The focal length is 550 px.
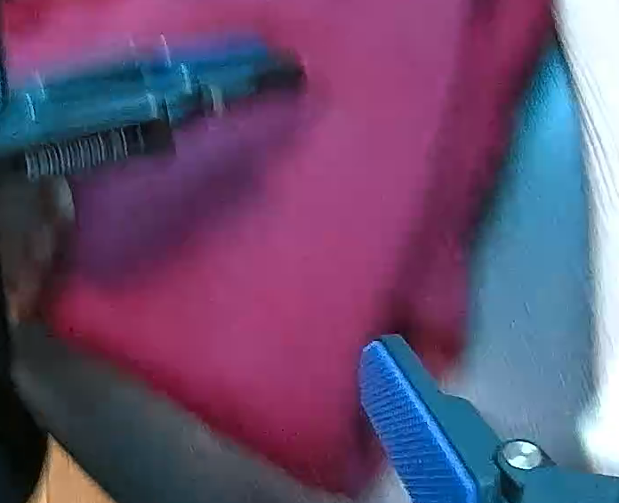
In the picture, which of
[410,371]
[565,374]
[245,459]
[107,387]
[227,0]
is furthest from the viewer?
[227,0]

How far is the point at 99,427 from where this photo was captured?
23.4cm

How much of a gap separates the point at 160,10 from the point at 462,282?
0.899 feet

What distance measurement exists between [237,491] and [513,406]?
0.342 feet

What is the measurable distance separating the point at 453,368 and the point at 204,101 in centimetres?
12.9

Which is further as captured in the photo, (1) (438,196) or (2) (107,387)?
(2) (107,387)

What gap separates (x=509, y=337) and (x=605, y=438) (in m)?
0.050

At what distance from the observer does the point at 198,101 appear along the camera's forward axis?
7.45 inches

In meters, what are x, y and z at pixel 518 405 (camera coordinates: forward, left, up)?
(0.167, -0.071, -0.051)

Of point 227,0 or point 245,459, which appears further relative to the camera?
point 227,0

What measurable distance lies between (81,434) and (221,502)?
0.084 m

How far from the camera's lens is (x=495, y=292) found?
189 millimetres

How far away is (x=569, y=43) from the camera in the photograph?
0.207 metres

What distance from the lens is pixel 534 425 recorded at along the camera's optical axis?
0.531ft

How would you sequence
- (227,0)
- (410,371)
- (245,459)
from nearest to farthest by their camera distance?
(410,371)
(245,459)
(227,0)

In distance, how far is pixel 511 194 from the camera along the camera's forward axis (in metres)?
0.201

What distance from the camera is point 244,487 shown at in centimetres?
19.6

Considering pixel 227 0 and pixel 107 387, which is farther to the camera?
pixel 227 0

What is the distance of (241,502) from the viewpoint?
0.636ft

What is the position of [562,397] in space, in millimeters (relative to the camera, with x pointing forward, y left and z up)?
(161, -84, -48)

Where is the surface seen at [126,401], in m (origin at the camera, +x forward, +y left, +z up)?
(0.233, 0.079, -0.069)

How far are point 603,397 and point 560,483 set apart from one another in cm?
9.9

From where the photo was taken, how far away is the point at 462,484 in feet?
0.250
